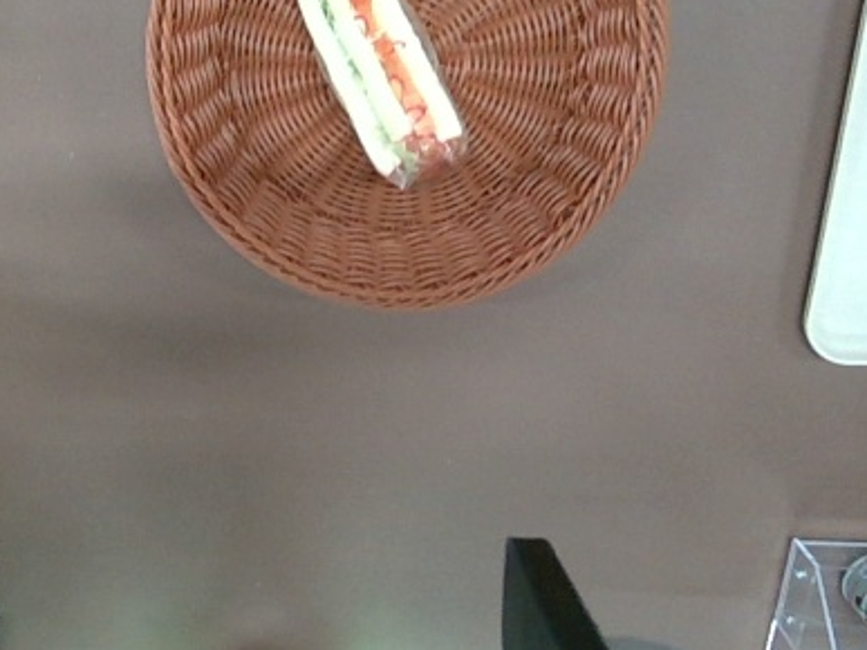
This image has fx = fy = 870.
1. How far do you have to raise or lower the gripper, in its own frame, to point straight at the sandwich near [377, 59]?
11.3 cm up
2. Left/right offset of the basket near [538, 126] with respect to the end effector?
15.1 cm right
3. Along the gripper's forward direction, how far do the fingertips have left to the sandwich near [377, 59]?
about 31.4 cm
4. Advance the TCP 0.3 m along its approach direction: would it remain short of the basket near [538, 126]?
yes
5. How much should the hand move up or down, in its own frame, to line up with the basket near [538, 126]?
7.8 cm up
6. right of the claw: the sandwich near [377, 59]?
yes
